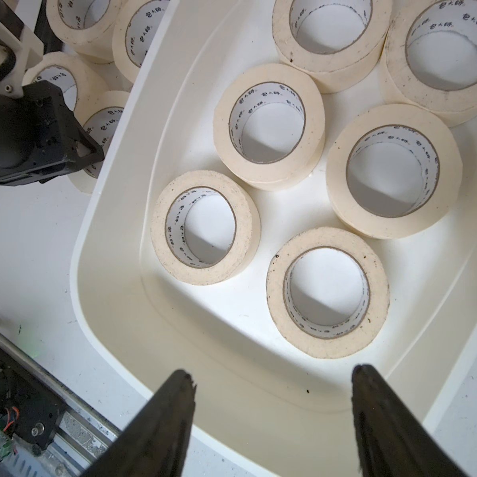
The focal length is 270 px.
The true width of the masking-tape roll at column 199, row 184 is 11.9 cm.
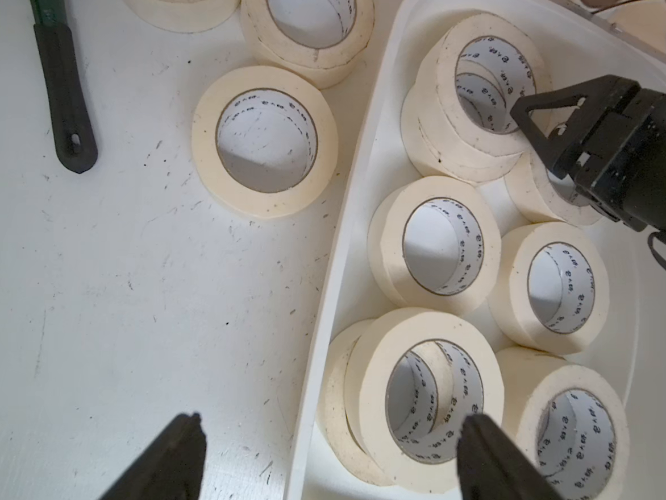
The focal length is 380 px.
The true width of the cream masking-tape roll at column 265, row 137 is 11.4 cm.
